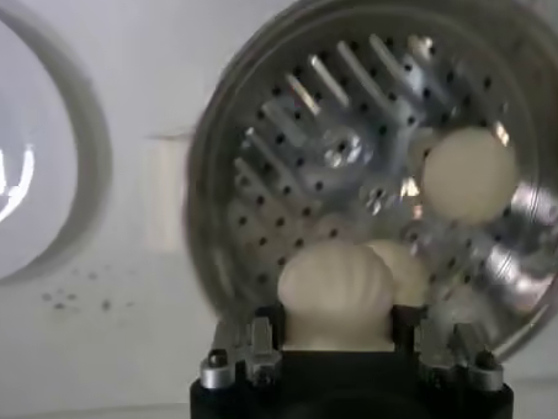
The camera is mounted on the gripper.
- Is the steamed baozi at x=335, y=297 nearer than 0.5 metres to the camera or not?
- Yes
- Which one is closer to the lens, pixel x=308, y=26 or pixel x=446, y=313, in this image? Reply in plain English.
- Between pixel x=308, y=26 and pixel x=446, y=313, the one closer to the camera is pixel x=308, y=26.
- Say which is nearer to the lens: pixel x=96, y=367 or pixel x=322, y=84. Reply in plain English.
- The nearer to the camera, of pixel x=96, y=367 and pixel x=322, y=84, is pixel x=322, y=84.
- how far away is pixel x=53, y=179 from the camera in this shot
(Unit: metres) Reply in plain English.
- The estimated depth of pixel x=53, y=179 from the camera is 0.470 metres.
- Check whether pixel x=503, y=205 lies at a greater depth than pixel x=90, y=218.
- No
